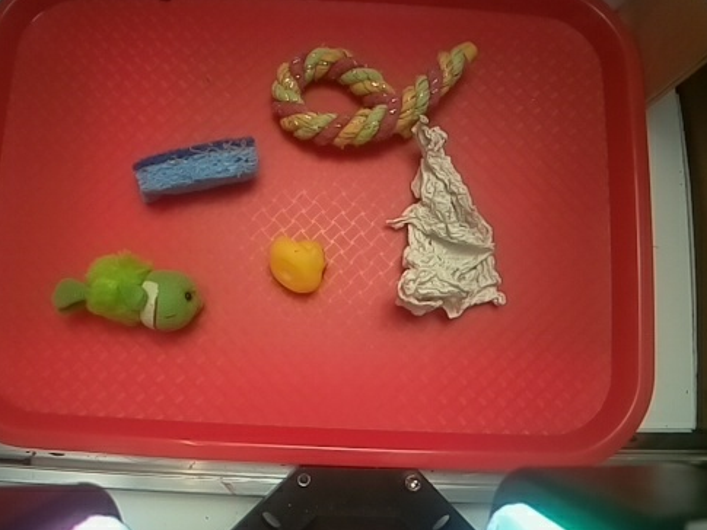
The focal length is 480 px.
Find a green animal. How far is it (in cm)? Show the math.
Position in the image: (121, 289)
Edges: (85, 279), (201, 304)
Size in pixels = √((201 - 85)² + (304 - 279)²) = 119 px
Actual size ≈ 6.2 cm
Depth = focal length · actual size / size in pixels = 480 · 6.2 / 119 = 25.0 cm
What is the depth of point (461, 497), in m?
0.278
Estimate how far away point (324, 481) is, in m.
0.264
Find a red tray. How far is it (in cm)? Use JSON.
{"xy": [99, 74], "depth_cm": 29.6}
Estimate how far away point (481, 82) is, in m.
0.292
